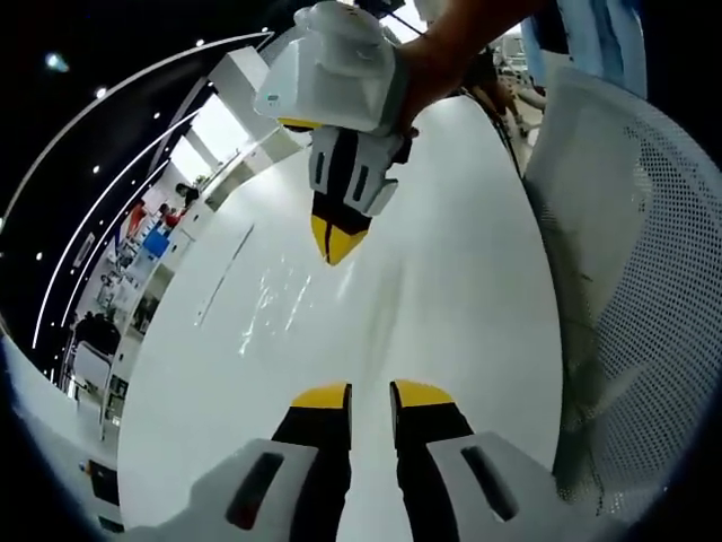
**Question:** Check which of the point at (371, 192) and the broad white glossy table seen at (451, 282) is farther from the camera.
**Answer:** I'd go with the broad white glossy table seen at (451, 282).

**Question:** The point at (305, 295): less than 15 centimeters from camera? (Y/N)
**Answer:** N

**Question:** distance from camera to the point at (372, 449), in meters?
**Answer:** Estimated at 0.152 meters.

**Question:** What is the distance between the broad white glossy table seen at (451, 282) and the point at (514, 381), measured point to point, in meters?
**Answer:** approx 0.110 meters

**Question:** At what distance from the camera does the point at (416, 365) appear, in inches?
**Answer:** Roughly 7.3 inches.

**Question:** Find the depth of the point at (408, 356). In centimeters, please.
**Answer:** Looks like 19.3 centimeters.

